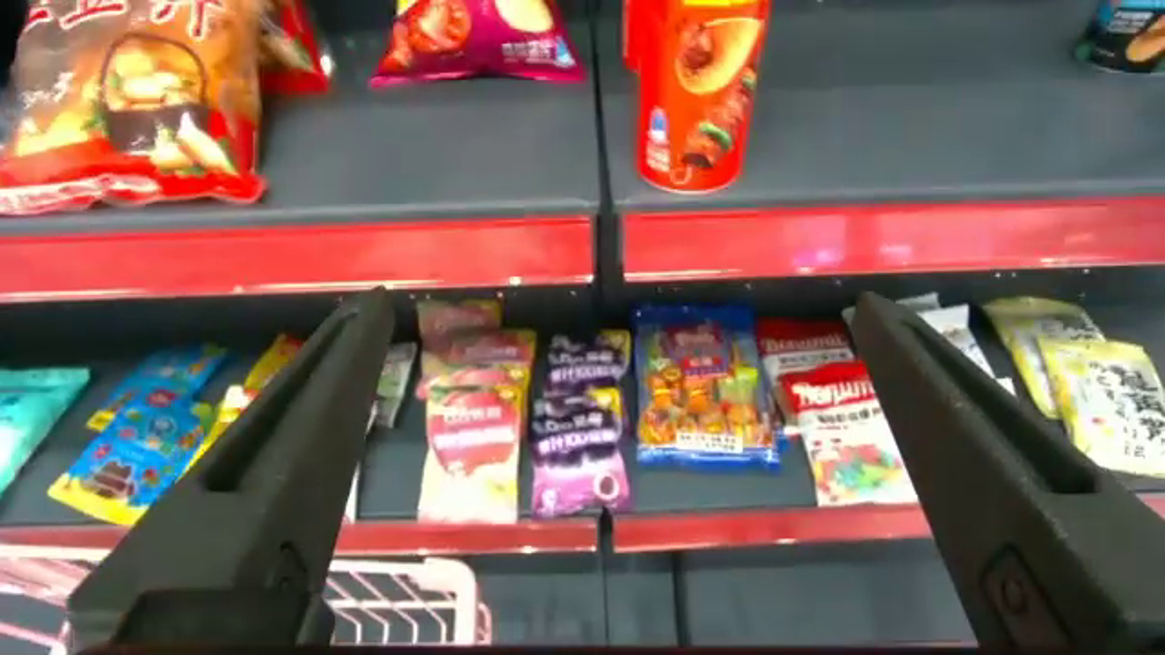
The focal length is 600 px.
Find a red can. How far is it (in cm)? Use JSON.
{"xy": [698, 71], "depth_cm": 30.2}
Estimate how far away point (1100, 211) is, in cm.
34.0
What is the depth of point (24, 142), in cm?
37.1
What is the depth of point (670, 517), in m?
0.654
